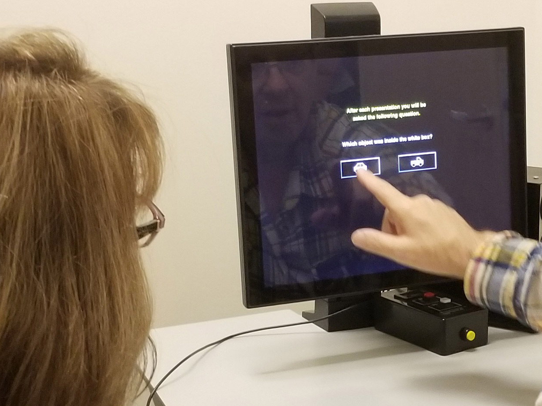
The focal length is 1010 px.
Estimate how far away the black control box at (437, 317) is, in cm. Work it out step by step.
Edge pixels: (373, 307), (487, 334)
Physical size ≈ 20.8 cm
Size in pixels = sqrt((487 - 373)^2 + (334 - 307)^2) = 117 px
Depth = focal length * physical size / size in pixels = 1010 * 20.8 / 117 = 179.6 cm
